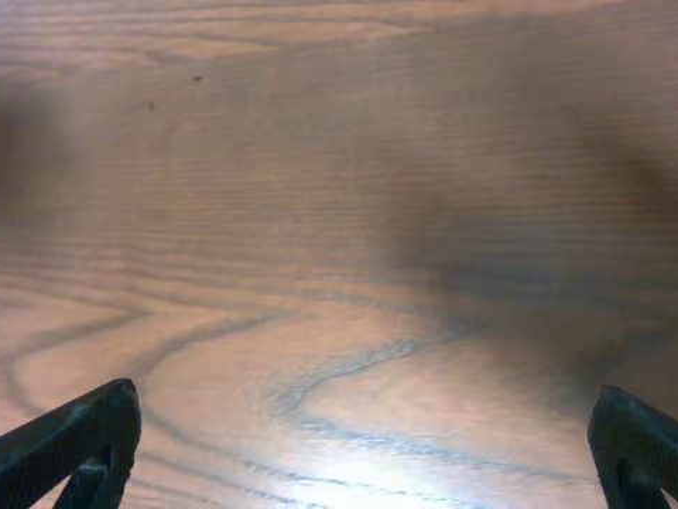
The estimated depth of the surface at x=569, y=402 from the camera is 19.9 cm.
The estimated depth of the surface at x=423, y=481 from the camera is 20.8 cm.
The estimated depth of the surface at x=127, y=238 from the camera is 29.7 cm.
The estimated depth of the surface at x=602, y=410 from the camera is 8.9 cm.
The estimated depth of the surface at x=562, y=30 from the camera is 25.2 cm.
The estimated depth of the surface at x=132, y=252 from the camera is 29.3 cm.
